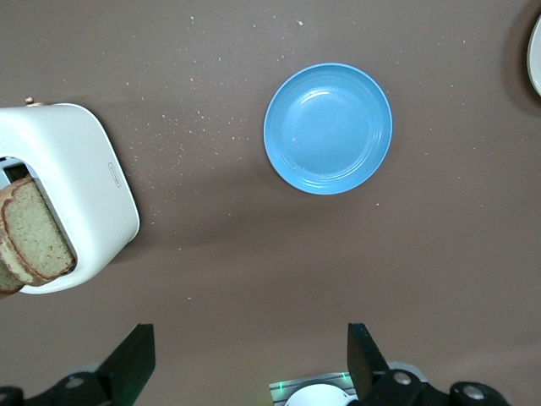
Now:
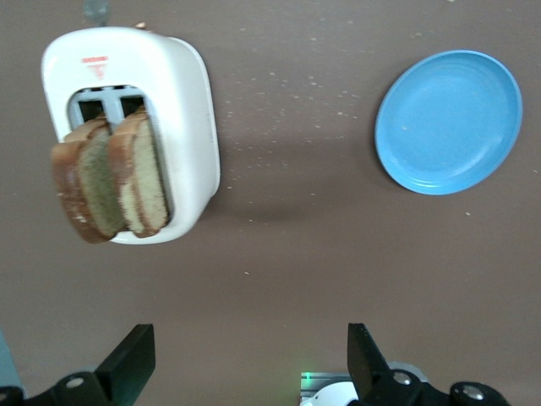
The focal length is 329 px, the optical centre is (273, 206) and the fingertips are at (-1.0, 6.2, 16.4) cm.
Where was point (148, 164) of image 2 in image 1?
[36, 220]
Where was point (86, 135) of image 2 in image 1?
out of view
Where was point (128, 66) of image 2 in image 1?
[2, 141]
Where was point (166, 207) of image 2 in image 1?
[69, 254]
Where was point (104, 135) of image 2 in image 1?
out of view
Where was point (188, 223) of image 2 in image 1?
[96, 264]
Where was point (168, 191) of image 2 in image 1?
[68, 239]
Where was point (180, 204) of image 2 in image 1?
[80, 248]
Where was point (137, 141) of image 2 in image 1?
[12, 204]
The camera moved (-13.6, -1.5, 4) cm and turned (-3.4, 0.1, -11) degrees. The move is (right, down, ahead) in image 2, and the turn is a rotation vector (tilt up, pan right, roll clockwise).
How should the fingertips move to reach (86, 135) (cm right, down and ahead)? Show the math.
Match in image 1: out of view, so can't triangulate
Depth by eye ≈ 28.7 cm
Right of the camera ≈ -16.5 cm
Down from the camera ≈ -6.3 cm
From the fingertips = (right, down, depth) - fingertips = (-16.5, -6.3, 28.7) - (-1.0, 6.2, 16.4) = (-15.5, -12.5, 12.3) cm
Between the fingers? no
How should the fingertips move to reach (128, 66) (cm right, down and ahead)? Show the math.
Match in image 1: (2, 141)
Lens distortion: small
Corrected for the turn = (2, 141) rotated by (3.4, -0.1, 11) degrees = (16, 69)
Shift in x = 16 - 128 = -112 px
Pixels from centre = 16 - 273 = -257 px
Depth = (focal length * move right - pixels from centre * move ahead) / shift = (329 * (-13.6) - (-257) * 4) / (-112) = (-4474.4 - (-1028)) / (-112) = -3446.4 / (-112) = 30.8 cm
Right of the camera ≈ -13.7 cm
Down from the camera ≈ -13.2 cm
From the fingertips = (right, down, depth) - fingertips = (-13.7, -13.2, 30.8) - (-1.0, 6.2, 16.4) = (-12.7, -19.4, 14.4) cm
Between the fingers? no
